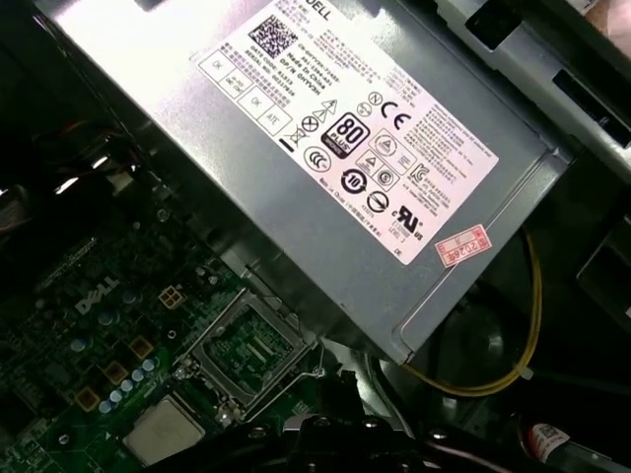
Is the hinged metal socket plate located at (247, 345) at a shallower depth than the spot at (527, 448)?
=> No.
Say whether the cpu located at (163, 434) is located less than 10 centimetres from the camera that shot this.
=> No.
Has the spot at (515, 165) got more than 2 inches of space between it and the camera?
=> Yes.
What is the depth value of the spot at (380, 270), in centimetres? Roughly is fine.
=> 10 centimetres.
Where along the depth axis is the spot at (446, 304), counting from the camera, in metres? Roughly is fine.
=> 0.10 metres.
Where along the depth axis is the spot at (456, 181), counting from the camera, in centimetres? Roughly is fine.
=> 11 centimetres.
